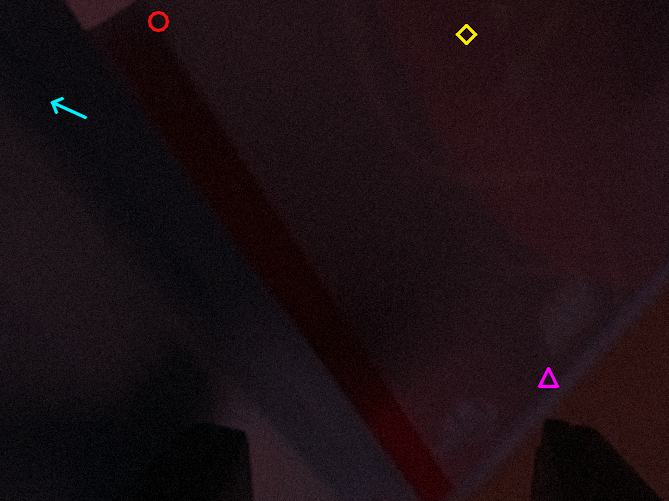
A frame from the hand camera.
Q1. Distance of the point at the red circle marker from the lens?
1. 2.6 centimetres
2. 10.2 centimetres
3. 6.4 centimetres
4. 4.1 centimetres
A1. 3

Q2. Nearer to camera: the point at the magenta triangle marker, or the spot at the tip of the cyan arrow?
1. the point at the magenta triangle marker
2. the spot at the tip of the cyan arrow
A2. 2

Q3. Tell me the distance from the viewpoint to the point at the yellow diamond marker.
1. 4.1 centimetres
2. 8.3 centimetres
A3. 2

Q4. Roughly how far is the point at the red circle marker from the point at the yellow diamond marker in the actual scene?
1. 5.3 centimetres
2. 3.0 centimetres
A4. 2

